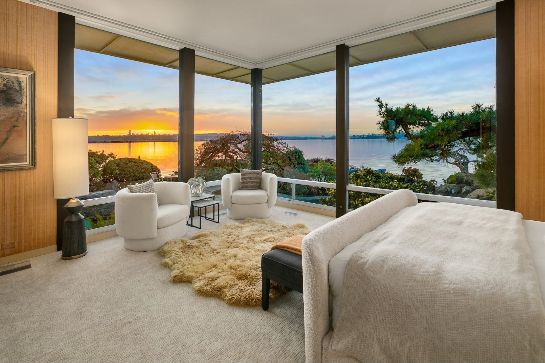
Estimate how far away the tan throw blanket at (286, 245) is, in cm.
216.4
